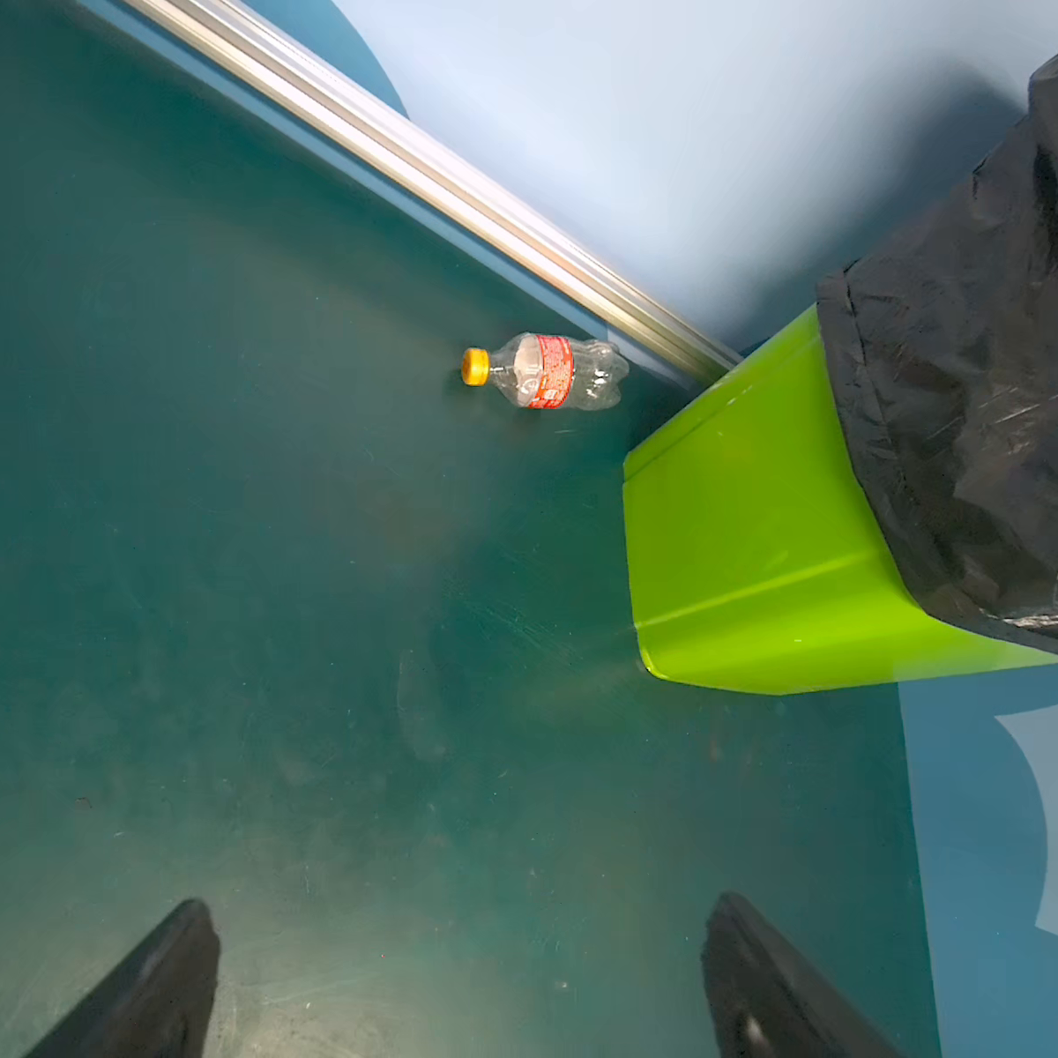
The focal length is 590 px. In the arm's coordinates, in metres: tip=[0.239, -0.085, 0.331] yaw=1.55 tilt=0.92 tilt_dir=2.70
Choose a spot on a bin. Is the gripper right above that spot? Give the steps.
Bin: pixel (772, 600)
Going straight down, the gripper lands at: (207, 819)
Error right in the picture ~ 0.354 m
Error up in the picture ~ 0.134 m
Picture right, in the arm's axes = (cos(yaw), sin(yaw)) = (cos(1.55), sin(1.55)) = (0.021, 1.000)
Picture up, in the arm's axes = (-sin(yaw), cos(yaw)) = (-1.000, 0.021)
Move = error right * picture right + error up * picture up = 0.354 * (0.021, 1.000) + 0.134 * (-1.000, 0.021) = (-0.127, 0.357) m
Goal = tip + move = (0.239, -0.085) + (-0.127, 0.357) = (0.112, 0.272) m
Distance to move = sqrt((-0.127)**2 + 0.357**2) = 0.379 m
Lined up (within 0.02 m)? 0.379 >= 0.02, so no
